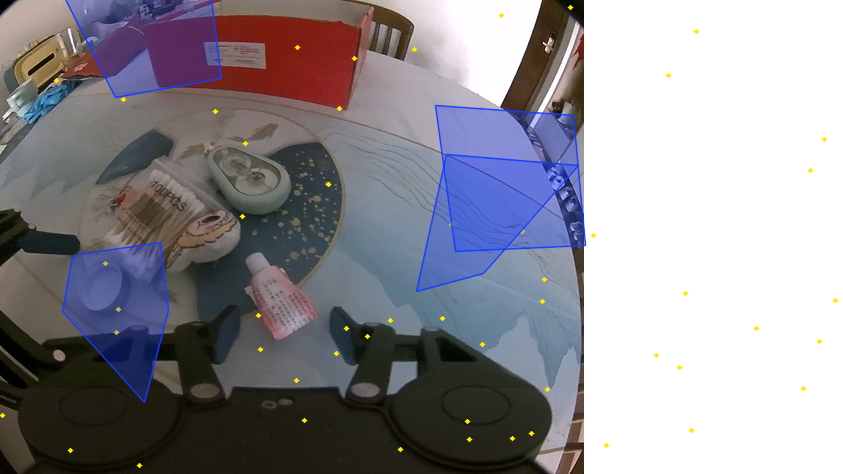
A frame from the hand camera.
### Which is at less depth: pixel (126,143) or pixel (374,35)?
Pixel (126,143).

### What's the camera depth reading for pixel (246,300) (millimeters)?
173 mm.

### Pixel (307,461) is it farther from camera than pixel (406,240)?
No.

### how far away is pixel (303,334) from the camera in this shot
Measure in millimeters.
163 mm.

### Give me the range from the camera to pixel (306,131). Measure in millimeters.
260 mm.

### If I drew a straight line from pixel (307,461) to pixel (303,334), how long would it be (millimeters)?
127 mm.

